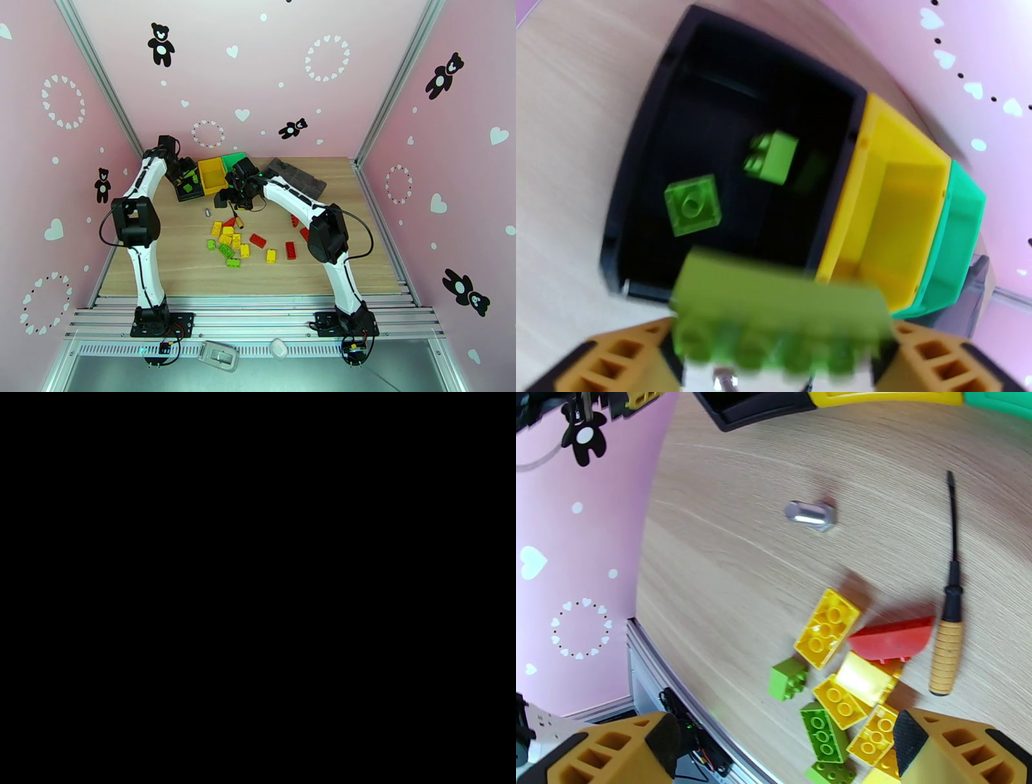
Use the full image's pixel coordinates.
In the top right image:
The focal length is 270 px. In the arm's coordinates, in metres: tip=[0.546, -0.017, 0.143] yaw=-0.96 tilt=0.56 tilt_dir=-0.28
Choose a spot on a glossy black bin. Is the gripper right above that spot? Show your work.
Glossy black bin: pixel (646, 148)
Where the gripper would land: (782, 334)
Gap right in the picture ≈ -0.042 m
Gap up in the picture ≈ 0.069 m
Picture right, in the arm's axes = (cos(yaw), sin(yaw)) = (cos(-0.96), sin(-0.96)) = (0.574, -0.819)
Picture up, in the arm's axes = (-sin(yaw), cos(yaw)) = (0.819, 0.574)
Move = gap right · picture right + gap up · picture up = -0.042 · (0.574, -0.819) + 0.069 · (0.819, 0.574) = (0.032, 0.074) m
Target = tip + move = (0.546, -0.017) + (0.032, 0.074) = (0.578, 0.057) m
Distance to move = √(0.032² + 0.074²) = 0.081 m
Lined up (within 0.02 m)? 0.081 ≥ 0.02, so no
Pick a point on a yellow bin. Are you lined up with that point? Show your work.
Yellow bin: pixel (903, 161)
Where the gripper would land: (782, 334)
Gap right in the picture ≈ 0.184 m
Gap up in the picture ≈ 0.067 m
Picture right, in the arm's axes = (cos(yaw), sin(yaw)) = (cos(-0.96), sin(-0.96)) = (0.574, -0.819)
Picture up, in the arm's axes = (-sin(yaw), cos(yaw)) = (0.819, 0.574)
Move = gap right · picture right + gap up · picture up = 0.184 · (0.574, -0.819) + 0.067 · (0.819, 0.574) = (0.160, -0.112) m
Target = tip + move = (0.546, -0.017) + (0.160, -0.112) = (0.706, -0.129) m
Distance to move = √(0.160² + (-0.112)²) = 0.195 m
Lined up (within 0.02 m)? 0.195 ≥ 0.02, so no
